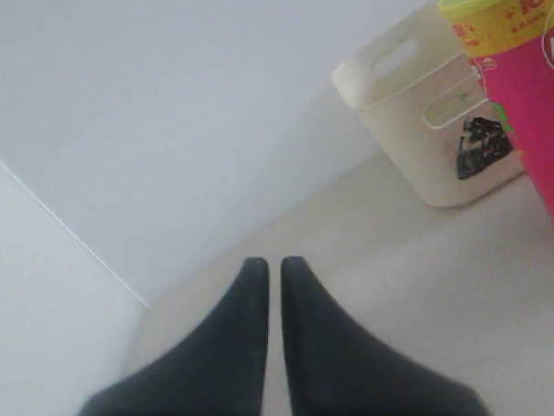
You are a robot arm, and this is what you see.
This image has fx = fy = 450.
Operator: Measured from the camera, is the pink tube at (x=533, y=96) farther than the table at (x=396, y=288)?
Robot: nope
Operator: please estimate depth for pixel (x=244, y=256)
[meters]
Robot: approximately 0.697 metres
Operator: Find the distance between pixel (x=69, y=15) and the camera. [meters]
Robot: approximately 0.619 metres
